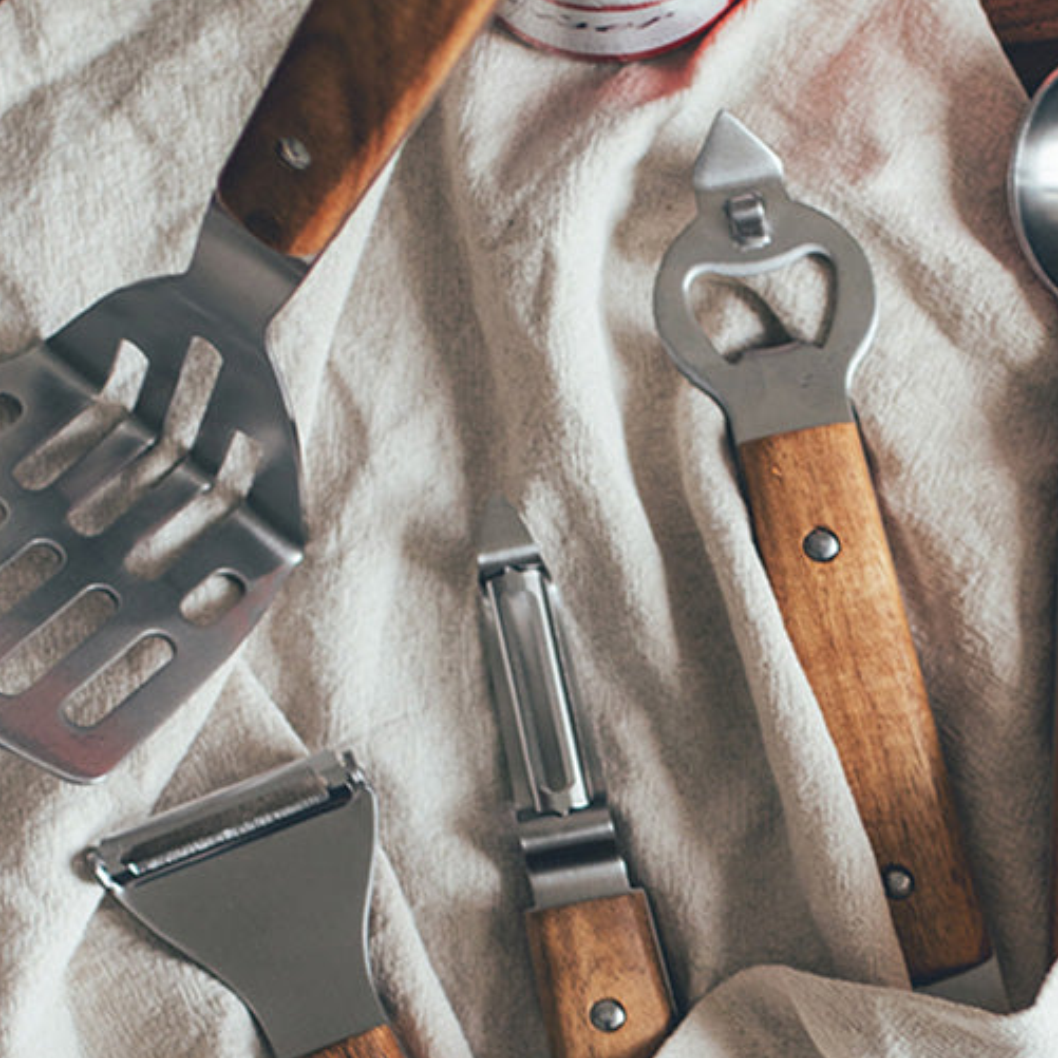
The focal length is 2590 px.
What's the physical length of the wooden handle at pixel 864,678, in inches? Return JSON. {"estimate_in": 4.3}
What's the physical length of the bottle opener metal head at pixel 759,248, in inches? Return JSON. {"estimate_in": 2.5}
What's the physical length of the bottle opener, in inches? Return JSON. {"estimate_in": 6.9}
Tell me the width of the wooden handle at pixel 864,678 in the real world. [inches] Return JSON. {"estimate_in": 0.8}
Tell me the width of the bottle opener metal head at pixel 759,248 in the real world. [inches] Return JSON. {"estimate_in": 1.7}
